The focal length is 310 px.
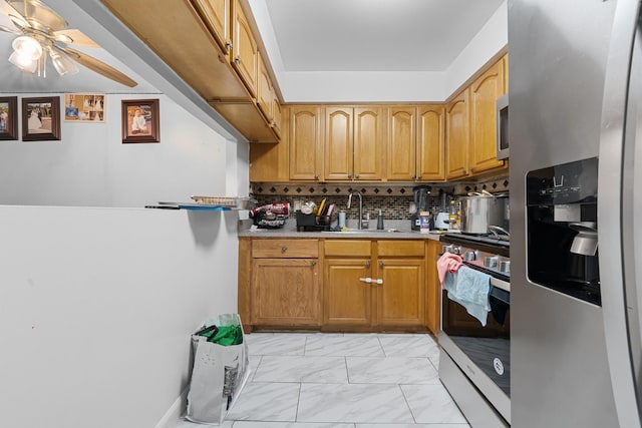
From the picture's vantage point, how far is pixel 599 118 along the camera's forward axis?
55 cm

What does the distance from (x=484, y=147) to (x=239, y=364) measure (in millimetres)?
2217

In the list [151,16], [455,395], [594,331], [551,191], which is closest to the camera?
[594,331]

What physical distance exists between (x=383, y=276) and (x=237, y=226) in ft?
4.44

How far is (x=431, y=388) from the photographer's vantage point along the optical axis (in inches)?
72.9

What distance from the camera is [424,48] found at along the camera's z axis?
8.68 ft

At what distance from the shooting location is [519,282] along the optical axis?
0.81 metres

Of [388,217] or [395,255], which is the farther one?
[388,217]

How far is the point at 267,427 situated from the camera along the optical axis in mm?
1498

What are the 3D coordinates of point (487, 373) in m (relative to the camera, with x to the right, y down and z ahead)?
(0.71, 0.69, 1.34)

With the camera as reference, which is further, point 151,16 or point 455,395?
point 455,395

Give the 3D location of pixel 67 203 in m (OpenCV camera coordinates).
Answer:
(-2.40, -0.10, 2.96)

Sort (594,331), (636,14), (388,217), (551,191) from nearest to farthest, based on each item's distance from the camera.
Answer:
(636,14)
(594,331)
(551,191)
(388,217)

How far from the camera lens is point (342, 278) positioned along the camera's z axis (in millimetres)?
2738

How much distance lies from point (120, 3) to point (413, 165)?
8.47ft

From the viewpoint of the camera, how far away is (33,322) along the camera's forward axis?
0.79 metres

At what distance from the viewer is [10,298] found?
735 mm

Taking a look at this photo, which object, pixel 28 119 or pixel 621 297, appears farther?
pixel 28 119

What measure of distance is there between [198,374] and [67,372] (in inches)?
29.5

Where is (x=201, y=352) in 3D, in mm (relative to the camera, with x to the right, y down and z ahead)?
(-594, 686, 1544)

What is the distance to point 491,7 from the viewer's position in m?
2.12

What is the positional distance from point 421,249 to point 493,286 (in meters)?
1.37

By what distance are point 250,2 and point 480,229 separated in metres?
1.88
